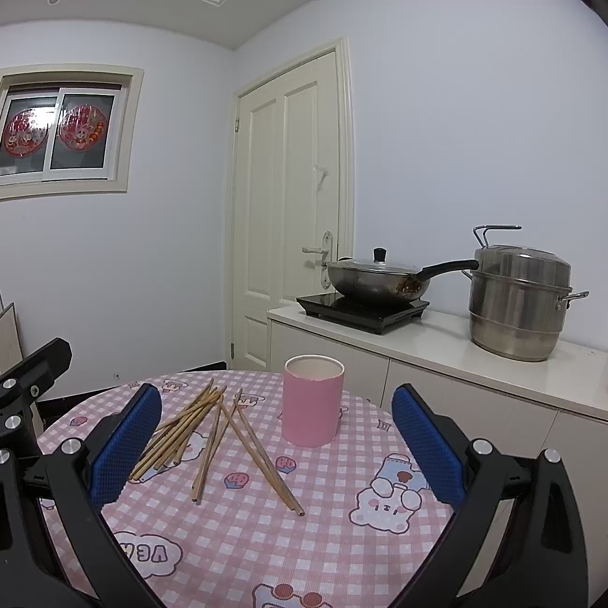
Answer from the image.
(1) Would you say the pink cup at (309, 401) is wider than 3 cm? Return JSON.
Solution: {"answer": true}
